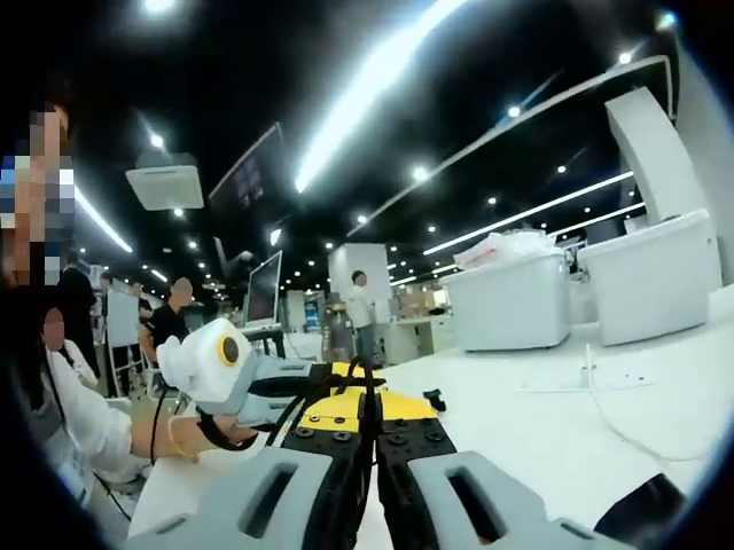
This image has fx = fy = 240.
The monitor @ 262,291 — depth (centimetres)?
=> 84.6 centimetres.
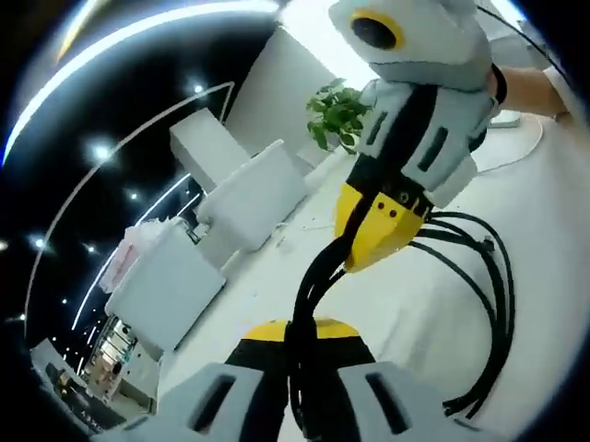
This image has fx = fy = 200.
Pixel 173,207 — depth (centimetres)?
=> 447.9 centimetres.
